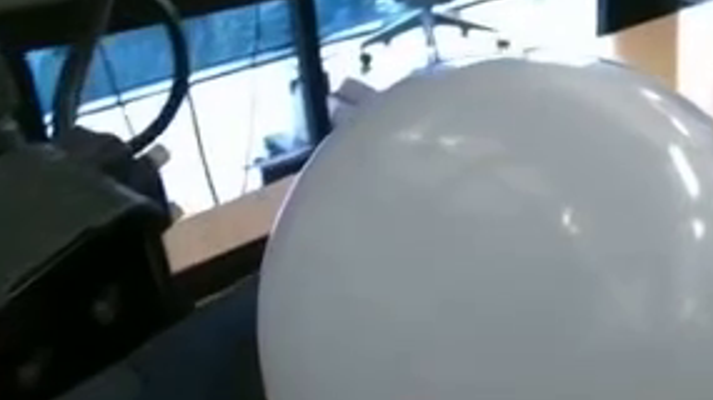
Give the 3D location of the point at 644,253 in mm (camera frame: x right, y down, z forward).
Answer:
(24, 4, 65)

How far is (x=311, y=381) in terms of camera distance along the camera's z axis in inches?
2.79

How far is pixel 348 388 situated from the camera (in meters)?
0.069

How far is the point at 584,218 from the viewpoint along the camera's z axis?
2.57 inches

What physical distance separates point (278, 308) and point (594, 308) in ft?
0.090

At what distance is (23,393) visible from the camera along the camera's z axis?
0.171 meters

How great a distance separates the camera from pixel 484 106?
7.1 cm

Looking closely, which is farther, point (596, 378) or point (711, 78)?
point (711, 78)

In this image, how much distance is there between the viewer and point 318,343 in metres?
0.070

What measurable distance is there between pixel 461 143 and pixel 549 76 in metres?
0.012

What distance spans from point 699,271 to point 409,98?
1.17 inches

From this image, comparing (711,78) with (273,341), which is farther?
(711,78)

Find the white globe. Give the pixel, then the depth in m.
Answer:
(529, 318), 0.064 m

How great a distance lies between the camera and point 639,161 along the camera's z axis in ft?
0.223

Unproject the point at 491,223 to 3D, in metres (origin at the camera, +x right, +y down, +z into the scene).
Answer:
(0.011, 0.002, 0.066)

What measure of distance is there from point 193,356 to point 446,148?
0.100ft

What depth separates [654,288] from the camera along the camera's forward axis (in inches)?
2.53
